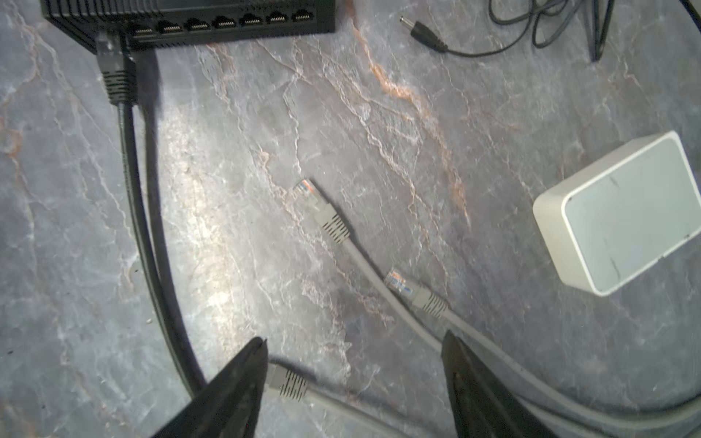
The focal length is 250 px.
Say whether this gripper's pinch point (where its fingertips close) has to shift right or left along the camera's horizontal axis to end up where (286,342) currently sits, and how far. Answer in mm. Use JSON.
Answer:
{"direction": "left", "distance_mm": 42}

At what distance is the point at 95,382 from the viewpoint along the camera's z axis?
14.3cm

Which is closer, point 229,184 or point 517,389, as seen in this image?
point 229,184

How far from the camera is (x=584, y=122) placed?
18.4 cm

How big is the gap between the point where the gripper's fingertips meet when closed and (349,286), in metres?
0.068

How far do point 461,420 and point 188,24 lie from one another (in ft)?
0.694

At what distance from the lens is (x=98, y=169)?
0.469ft

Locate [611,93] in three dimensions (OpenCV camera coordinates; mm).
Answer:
(195, -83, 187)

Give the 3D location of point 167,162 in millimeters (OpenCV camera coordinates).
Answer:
(-112, -27, 147)

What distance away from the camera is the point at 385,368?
16.5cm

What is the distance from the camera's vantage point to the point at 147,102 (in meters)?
0.146

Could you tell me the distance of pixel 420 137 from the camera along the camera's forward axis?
6.59 inches

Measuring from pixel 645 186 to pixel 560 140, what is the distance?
5.7 cm

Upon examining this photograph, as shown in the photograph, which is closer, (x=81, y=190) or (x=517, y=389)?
(x=81, y=190)

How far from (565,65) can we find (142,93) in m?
0.286

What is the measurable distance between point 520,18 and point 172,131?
0.797 feet

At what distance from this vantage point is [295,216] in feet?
0.515

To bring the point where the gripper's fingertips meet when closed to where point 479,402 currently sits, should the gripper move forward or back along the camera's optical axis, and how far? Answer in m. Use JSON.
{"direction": "back", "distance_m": 0.028}

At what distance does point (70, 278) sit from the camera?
141mm

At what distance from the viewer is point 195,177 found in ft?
0.490

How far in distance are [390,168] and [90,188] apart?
179 mm

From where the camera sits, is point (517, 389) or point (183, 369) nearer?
point (183, 369)

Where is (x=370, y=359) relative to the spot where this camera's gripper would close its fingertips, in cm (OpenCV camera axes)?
(1.2, 4.2, 7.0)

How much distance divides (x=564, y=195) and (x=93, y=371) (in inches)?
11.96

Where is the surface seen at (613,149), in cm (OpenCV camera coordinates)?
(19.9, -4.4, 18.8)
